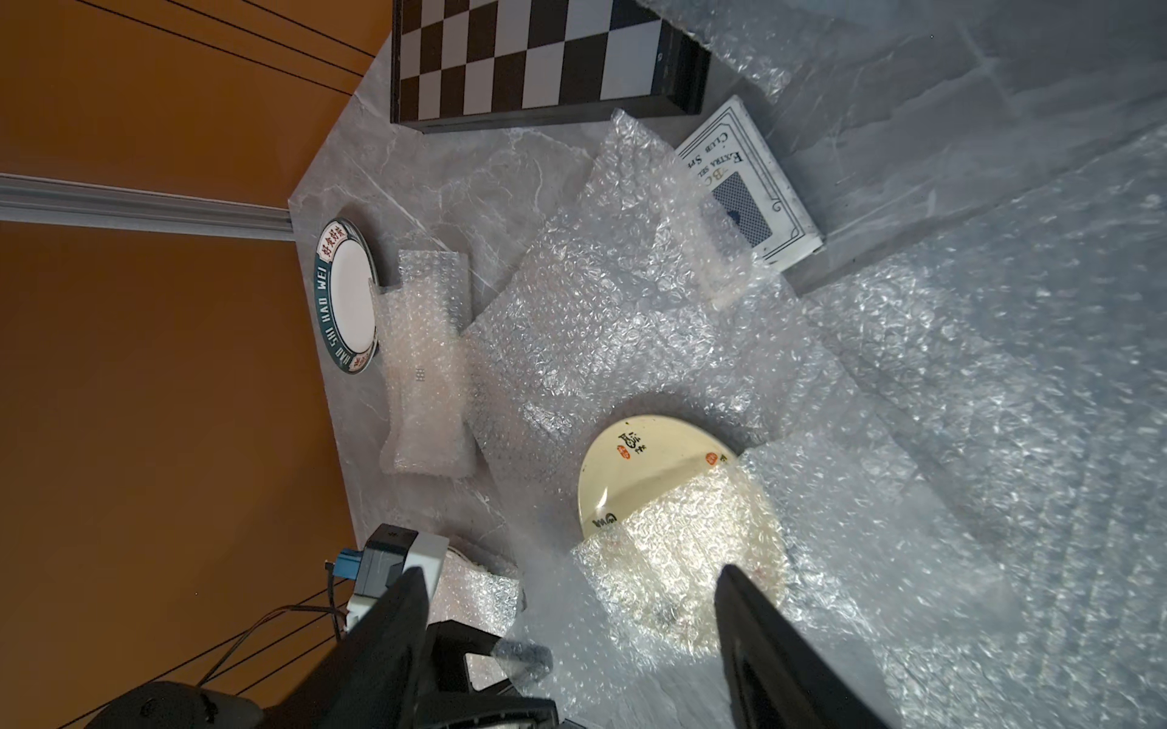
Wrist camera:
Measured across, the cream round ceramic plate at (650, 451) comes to six centimetres.
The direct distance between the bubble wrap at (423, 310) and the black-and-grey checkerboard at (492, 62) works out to twenty-one centimetres.
